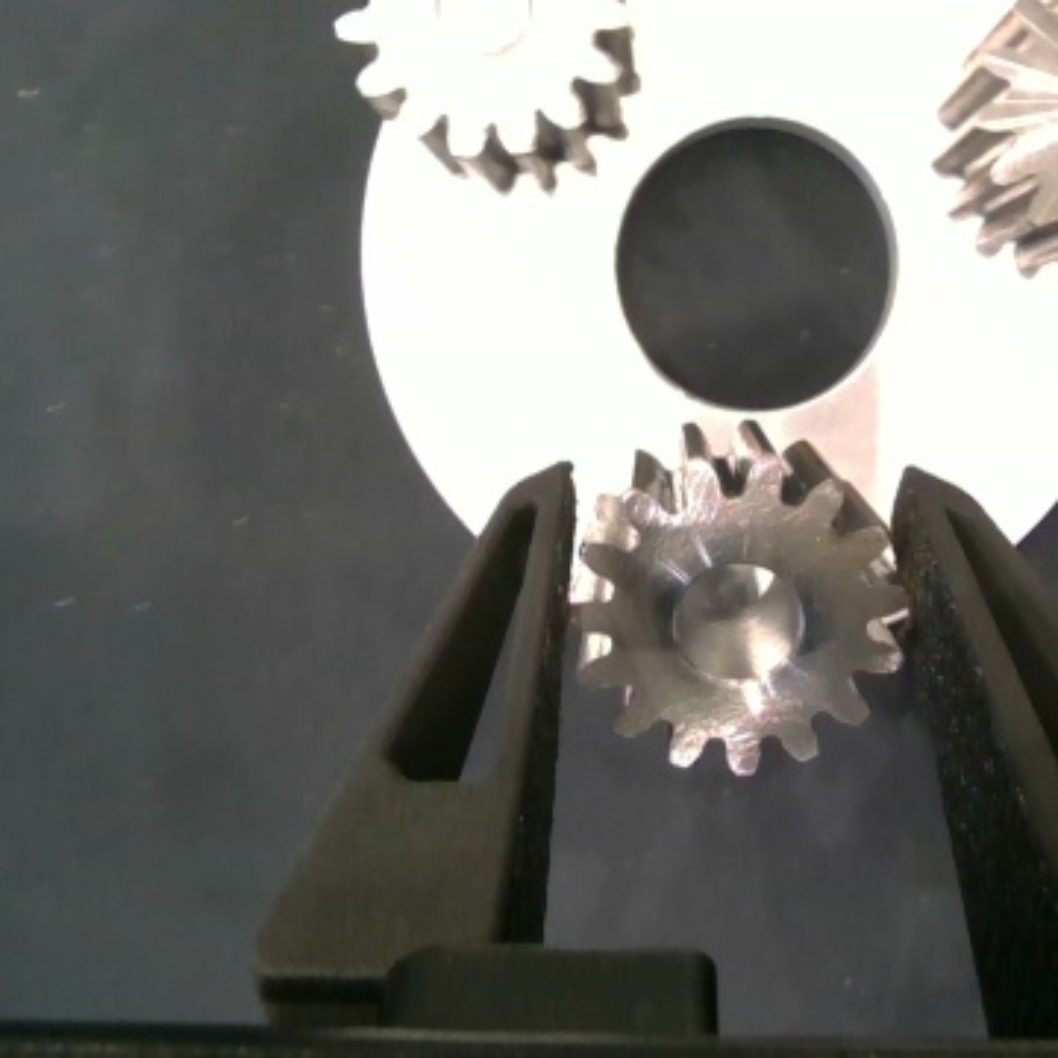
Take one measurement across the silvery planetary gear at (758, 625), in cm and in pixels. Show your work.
Real span ~ 3.8 cm
Opposite edges: (599, 521), (857, 690)
Apparent span = sqrt((857 - 599)**2 + (690 - 521)**2) = 308 px
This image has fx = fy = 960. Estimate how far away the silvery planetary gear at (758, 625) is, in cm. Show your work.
Depth = focal length * real span / apparent span = 960 * 3.8 / 308 = 11.8 cm
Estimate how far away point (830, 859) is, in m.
0.191
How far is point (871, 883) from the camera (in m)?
0.191
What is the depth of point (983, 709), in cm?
8.9
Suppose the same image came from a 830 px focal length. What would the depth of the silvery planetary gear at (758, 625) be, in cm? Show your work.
Depth = focal length * real span / apparent span = 830 * 3.8 / 308 = 10.2 cm
